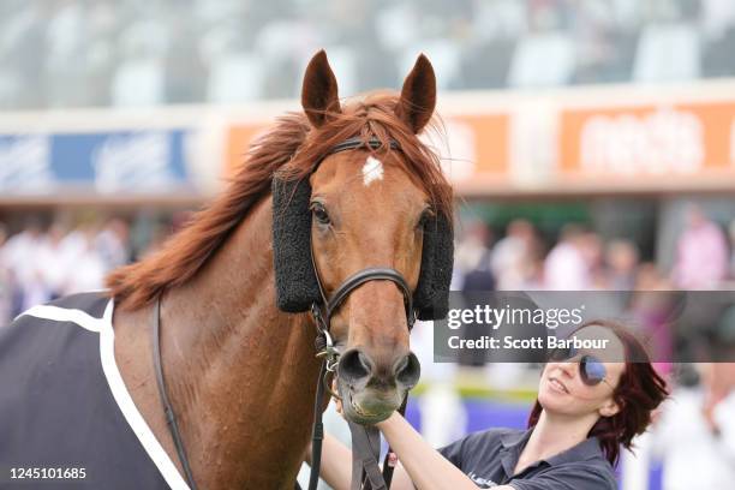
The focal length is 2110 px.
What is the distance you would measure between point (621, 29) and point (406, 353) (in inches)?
770

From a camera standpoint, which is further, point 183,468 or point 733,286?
point 733,286

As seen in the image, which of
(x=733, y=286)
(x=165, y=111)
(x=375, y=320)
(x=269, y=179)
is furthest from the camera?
(x=165, y=111)

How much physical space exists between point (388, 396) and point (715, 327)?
335 cm

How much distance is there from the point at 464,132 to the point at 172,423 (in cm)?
1826

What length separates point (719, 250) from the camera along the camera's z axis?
19.2 meters

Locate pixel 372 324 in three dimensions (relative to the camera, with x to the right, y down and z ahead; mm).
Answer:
(12, 182, 4812)

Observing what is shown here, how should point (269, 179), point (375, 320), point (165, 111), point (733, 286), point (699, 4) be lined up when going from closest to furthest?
point (375, 320) → point (269, 179) → point (733, 286) → point (699, 4) → point (165, 111)

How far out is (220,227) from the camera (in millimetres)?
5930

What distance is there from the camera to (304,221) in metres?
5.27

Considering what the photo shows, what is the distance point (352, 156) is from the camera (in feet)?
17.3

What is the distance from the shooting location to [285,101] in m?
27.5

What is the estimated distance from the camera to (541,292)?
599cm

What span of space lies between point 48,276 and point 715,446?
16868 millimetres

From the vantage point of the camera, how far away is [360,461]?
545cm

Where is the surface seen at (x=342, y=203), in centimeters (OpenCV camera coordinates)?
(-6, -10, 511)

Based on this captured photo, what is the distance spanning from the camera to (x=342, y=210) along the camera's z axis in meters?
5.10

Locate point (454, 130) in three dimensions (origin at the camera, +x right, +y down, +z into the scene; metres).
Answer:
(0.99, -1.30, 23.86)

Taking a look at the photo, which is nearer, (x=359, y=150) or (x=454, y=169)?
(x=359, y=150)

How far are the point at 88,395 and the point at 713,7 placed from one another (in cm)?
1808

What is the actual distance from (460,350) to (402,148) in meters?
0.95

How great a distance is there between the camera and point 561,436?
594 centimetres

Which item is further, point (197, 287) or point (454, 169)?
point (454, 169)
